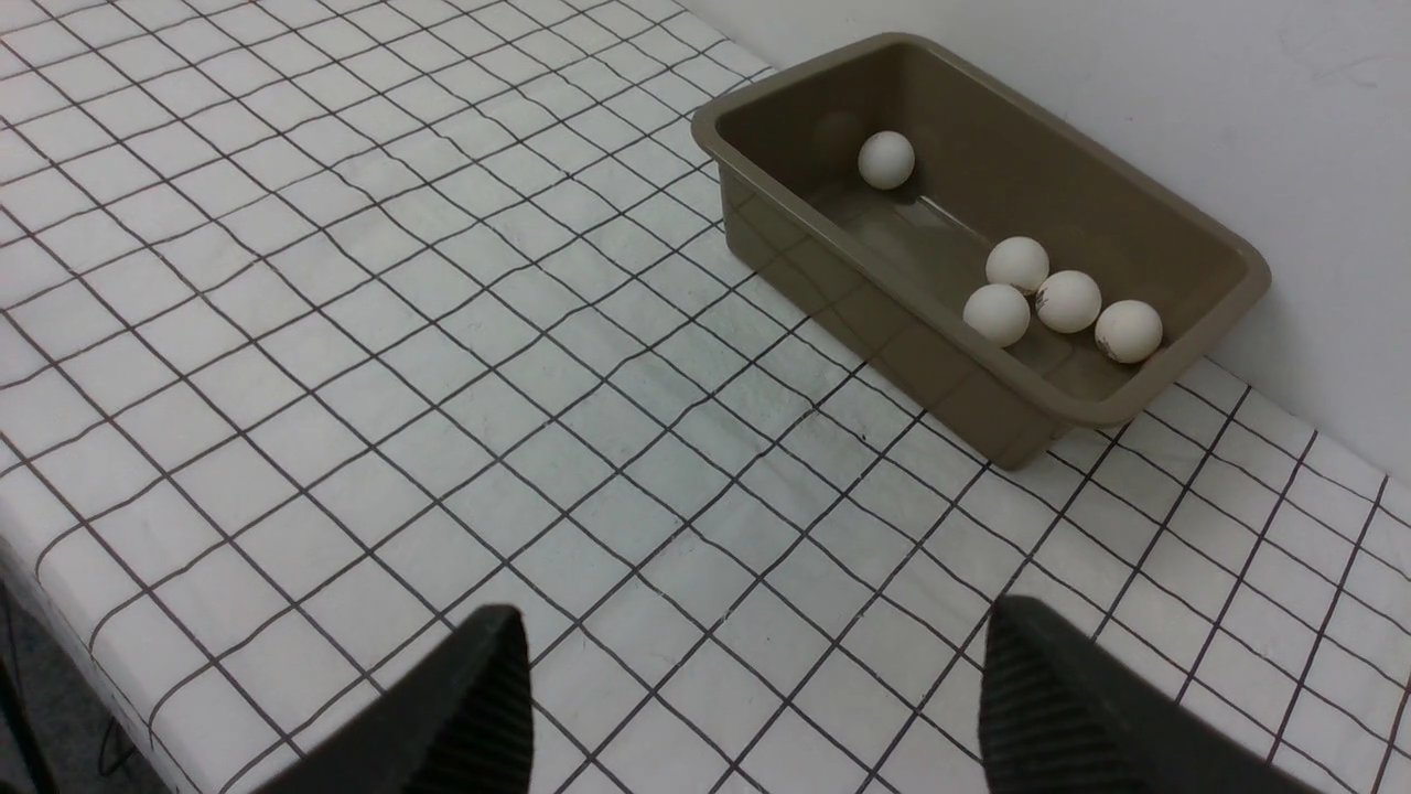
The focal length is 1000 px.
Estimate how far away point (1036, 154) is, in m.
0.66
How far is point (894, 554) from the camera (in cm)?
52.1
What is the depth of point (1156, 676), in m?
0.50
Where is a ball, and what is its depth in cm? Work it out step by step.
Pixel: (997, 307)
Endpoints: (973, 292), (1024, 331)
Apparent size = sqrt((1024 - 973)^2 + (331 - 292)^2) = 64 px
Actual size ≈ 4.0 cm
Depth = focal length * actual size / apparent size = 1000 * 4.0 / 64 = 62.5 cm
